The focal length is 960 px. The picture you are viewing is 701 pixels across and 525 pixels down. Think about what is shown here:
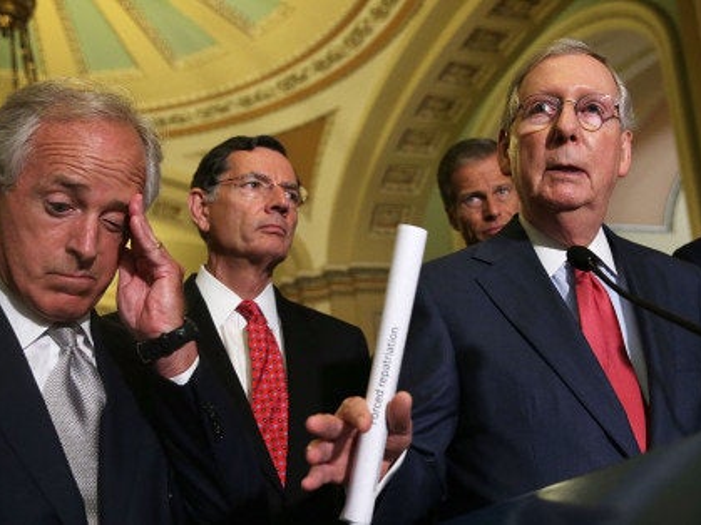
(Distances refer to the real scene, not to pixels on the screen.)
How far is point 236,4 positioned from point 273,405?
678 cm

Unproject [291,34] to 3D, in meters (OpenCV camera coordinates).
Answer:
(-0.51, -2.01, 8.45)

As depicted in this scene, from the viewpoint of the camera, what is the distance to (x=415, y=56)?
787 centimetres

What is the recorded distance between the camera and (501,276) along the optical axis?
4.93 ft

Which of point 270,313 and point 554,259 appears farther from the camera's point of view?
point 270,313

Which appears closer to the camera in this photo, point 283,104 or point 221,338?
point 221,338

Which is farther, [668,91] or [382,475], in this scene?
[668,91]

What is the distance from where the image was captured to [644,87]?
7.31 metres

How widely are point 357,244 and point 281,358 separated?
7.07 metres

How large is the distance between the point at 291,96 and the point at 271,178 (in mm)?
6556

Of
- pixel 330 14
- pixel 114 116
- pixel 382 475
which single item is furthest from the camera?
pixel 330 14

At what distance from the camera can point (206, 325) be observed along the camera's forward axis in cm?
211

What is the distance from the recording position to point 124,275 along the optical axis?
1447mm

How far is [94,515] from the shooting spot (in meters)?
1.31

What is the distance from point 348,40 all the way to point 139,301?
279 inches

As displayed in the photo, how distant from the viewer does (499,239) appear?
1.60m

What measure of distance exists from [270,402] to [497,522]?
1238mm

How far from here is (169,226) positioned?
33.6ft

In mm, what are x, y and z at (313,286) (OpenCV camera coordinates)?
(-351, 232, 9169)

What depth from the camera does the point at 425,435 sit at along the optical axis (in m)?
1.36

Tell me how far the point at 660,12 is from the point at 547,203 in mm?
4314

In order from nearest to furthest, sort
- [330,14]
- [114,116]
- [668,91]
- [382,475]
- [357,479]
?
[357,479], [382,475], [114,116], [668,91], [330,14]

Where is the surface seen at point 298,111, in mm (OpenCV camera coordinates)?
(-484, -1414, 8970)
